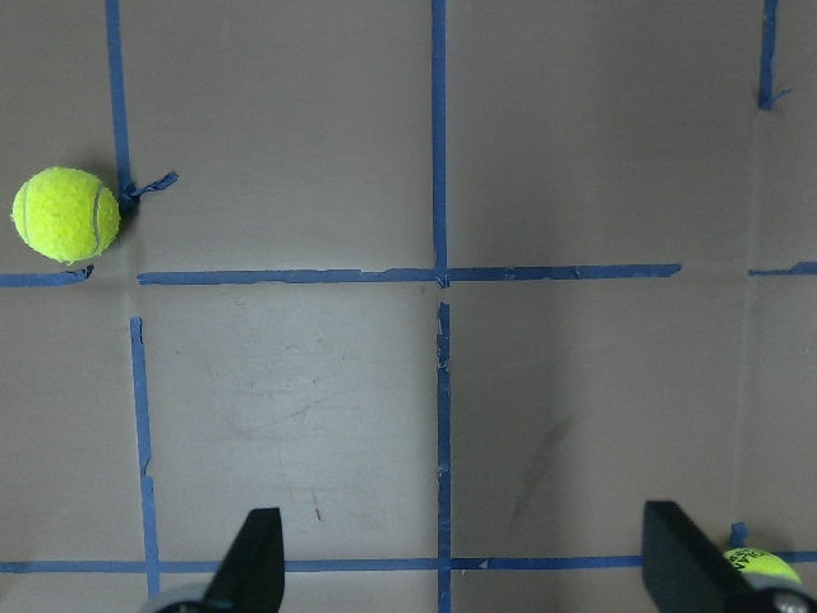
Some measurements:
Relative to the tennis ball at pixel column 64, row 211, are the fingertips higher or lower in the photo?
Lower

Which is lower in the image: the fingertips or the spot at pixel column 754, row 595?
The spot at pixel column 754, row 595

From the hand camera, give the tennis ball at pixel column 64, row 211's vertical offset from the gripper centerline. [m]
Up by 0.097 meters

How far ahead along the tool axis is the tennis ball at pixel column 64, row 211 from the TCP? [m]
0.247 meters

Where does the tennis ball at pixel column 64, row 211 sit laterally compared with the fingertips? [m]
Left by 0.246 meters

